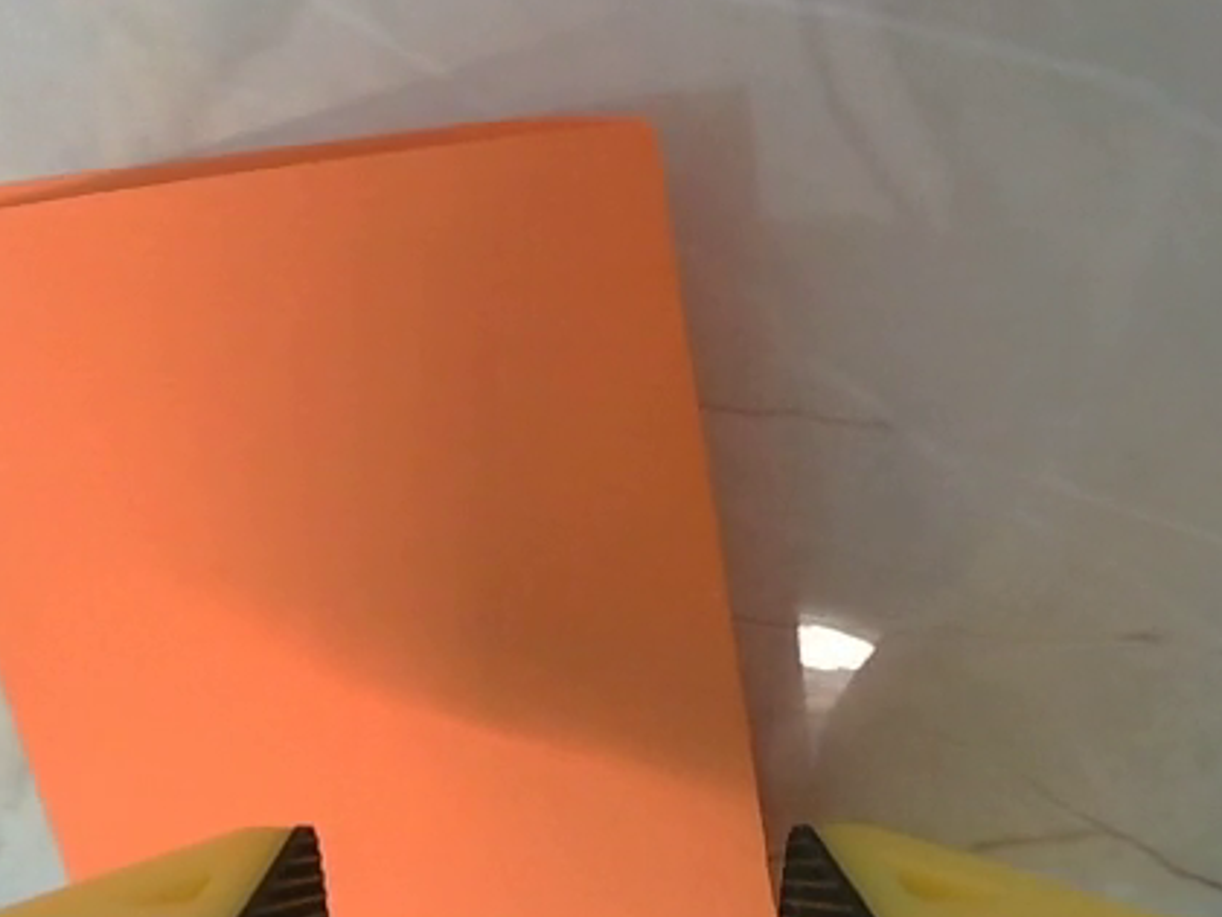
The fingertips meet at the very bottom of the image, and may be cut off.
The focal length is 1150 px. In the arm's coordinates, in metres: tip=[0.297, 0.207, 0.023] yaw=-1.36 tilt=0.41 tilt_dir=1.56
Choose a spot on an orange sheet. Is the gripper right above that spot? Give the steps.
Orange sheet: pixel (309, 441)
Spot straight below the gripper: (598, 803)
Offset right in the picture ≈ -0.026 m
Offset up in the picture ≈ 0.032 m
Picture right, in the arm's axes = (cos(yaw), sin(yaw)) = (cos(-1.36), sin(-1.36)) = (0.209, -0.978)
Picture up, in the arm's axes = (-sin(yaw), cos(yaw)) = (0.978, 0.209)
Move = offset right * picture right + offset up * picture up = -0.026 * (0.209, -0.978) + 0.032 * (0.978, 0.209) = (0.026, 0.032) m
Goal = tip + move = (0.297, 0.207) + (0.026, 0.032) = (0.323, 0.239) m
Distance to move = sqrt(0.026^2 + 0.032^2) = 0.041 m
Lined up (within 0.02 m)? 0.041 >= 0.02, so no
